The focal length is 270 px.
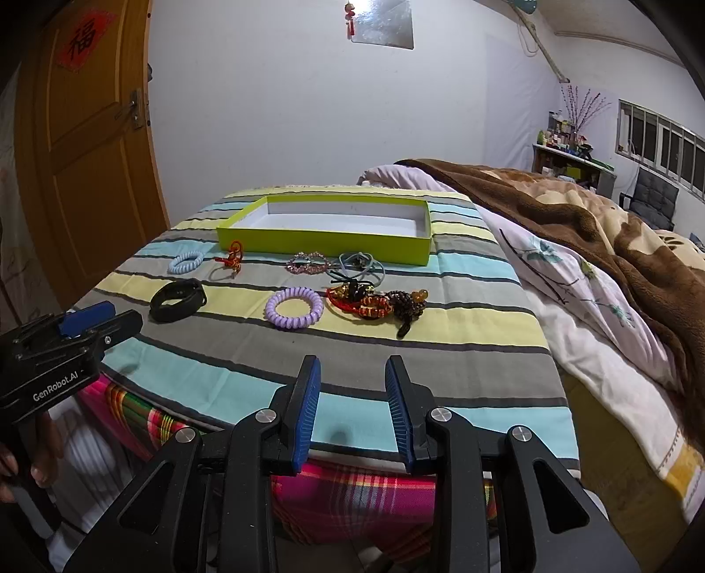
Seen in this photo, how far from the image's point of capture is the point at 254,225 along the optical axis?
0.41 meters

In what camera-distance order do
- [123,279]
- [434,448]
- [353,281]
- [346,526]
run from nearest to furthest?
[434,448], [346,526], [353,281], [123,279]

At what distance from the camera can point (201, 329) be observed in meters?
0.22

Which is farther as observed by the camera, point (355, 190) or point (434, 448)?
point (355, 190)

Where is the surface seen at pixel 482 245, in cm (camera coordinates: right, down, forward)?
(17.9, -6.8, 33.2)

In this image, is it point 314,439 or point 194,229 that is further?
point 194,229

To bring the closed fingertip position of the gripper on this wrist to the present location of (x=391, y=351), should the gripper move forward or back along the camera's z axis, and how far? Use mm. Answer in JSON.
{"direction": "forward", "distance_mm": 68}

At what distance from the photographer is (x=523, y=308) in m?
0.23

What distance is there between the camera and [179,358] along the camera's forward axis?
0.614ft

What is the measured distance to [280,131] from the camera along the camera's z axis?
120.3 cm

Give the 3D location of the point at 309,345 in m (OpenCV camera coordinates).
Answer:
(-0.031, 0.038, 0.204)

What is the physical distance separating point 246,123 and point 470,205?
122.3cm

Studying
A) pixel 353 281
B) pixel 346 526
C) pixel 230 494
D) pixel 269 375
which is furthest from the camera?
pixel 353 281

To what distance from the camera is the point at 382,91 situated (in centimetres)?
121.8

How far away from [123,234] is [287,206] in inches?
42.05

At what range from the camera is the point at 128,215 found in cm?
87.2

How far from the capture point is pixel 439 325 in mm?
218

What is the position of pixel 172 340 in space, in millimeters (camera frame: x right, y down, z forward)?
(-160, 40, 204)

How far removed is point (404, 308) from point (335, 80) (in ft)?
4.85

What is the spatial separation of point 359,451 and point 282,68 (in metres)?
1.56

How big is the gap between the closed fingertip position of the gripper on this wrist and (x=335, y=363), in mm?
61

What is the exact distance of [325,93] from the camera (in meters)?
1.15

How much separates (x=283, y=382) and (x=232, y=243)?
0.21 metres

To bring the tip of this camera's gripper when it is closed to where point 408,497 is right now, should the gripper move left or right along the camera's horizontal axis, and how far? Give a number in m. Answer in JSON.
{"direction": "right", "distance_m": 0.029}

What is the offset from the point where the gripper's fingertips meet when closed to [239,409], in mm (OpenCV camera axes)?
(-73, 37, 25)

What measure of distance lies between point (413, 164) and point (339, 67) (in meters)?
0.89

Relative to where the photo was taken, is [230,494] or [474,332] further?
[474,332]
